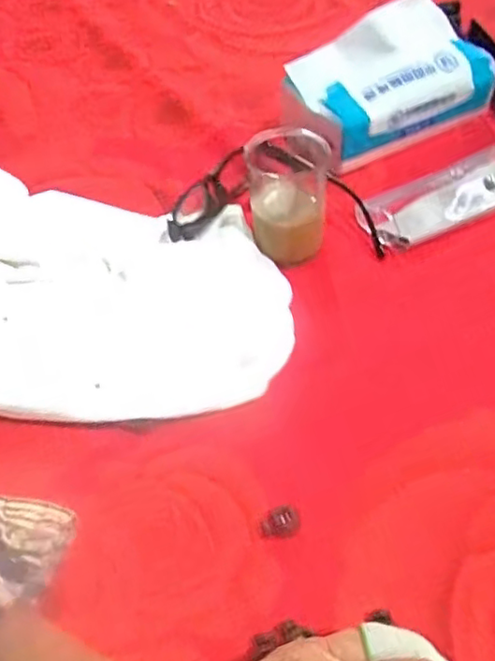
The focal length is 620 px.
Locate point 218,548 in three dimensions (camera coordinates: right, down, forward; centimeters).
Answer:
(-1.4, 10.8, 31.3)

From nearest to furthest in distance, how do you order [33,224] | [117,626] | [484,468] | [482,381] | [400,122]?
1. [117,626]
2. [484,468]
3. [482,381]
4. [33,224]
5. [400,122]

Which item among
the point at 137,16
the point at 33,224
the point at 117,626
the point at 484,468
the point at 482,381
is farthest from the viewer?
the point at 137,16

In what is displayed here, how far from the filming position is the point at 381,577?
0.973 ft

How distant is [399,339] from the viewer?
386mm

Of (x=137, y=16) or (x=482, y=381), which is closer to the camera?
(x=482, y=381)

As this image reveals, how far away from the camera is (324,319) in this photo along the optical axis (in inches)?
15.57

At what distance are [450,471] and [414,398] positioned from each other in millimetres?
47

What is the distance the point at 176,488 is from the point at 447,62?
38.3 cm

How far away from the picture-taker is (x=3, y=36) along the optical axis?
2.263ft

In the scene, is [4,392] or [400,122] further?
[400,122]

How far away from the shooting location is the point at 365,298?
40.9 cm

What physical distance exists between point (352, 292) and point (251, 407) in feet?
0.363

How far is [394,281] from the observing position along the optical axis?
1.364ft

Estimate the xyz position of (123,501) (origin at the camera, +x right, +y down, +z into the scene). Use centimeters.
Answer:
(-6.5, 8.9, 33.2)

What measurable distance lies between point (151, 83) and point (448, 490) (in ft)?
1.574

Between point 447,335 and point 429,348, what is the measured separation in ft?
0.052

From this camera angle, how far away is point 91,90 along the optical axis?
60.5 centimetres

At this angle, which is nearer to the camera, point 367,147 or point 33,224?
point 33,224

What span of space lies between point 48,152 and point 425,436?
16.08 inches

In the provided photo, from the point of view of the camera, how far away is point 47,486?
340 millimetres

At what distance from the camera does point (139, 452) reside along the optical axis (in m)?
0.350

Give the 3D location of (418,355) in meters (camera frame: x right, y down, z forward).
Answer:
(0.104, 0.015, 0.377)
